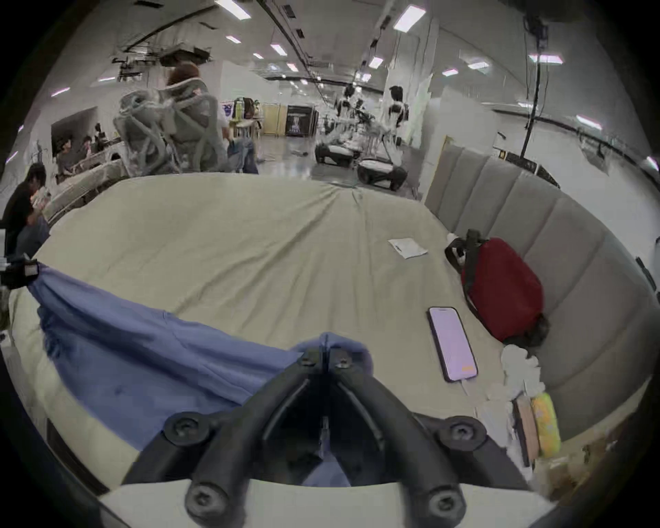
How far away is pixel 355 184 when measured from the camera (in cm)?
257.5

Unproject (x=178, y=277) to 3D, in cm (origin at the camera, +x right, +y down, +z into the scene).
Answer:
(-30.6, 2.7, 31.7)

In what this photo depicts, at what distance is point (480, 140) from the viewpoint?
6.193ft

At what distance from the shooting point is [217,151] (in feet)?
3.189

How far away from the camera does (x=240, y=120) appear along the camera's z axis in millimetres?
1315

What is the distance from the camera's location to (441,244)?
595mm

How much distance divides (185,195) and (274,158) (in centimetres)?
317.7

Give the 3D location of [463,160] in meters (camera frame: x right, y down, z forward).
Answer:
(0.523, -0.409, 0.580)

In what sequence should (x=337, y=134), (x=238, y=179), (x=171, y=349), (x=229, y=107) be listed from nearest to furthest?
(x=171, y=349) → (x=238, y=179) → (x=229, y=107) → (x=337, y=134)

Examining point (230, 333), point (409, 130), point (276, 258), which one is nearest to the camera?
point (230, 333)

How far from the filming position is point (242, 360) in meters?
0.162

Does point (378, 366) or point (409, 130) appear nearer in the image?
point (378, 366)

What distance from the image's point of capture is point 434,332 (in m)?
0.321

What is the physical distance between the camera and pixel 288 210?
23.47 inches

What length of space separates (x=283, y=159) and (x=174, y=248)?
11.298 ft

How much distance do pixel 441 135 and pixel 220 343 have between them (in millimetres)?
3134

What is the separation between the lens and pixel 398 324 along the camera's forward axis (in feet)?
1.098

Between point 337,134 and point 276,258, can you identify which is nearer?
point 276,258

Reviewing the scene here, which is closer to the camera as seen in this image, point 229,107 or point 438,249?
point 438,249

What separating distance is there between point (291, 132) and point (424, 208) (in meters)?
6.676

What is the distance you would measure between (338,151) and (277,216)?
315.8 cm

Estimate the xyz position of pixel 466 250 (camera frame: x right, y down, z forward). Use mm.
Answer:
(329, -33, 400)

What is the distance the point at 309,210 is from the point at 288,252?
23.7 cm
